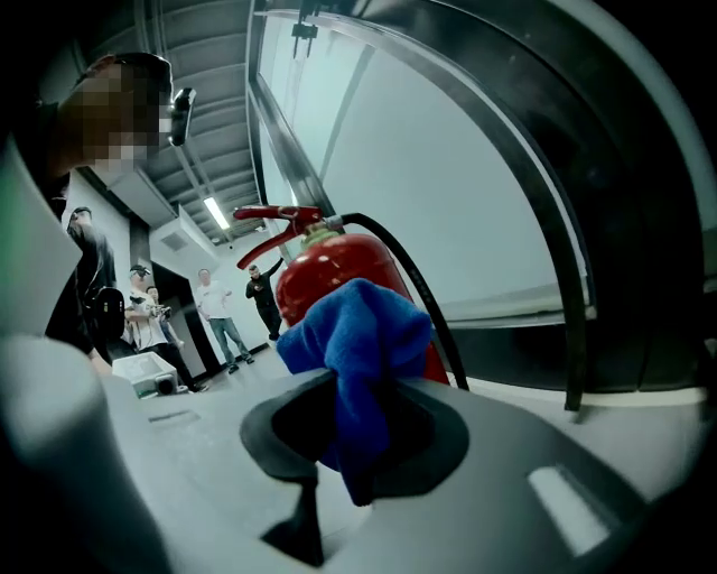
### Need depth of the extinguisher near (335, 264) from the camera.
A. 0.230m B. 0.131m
B

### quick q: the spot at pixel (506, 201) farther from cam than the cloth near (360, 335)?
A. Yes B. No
A

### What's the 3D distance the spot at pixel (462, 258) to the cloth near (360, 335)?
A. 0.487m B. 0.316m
B

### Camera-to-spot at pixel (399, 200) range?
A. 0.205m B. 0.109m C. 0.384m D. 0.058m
C

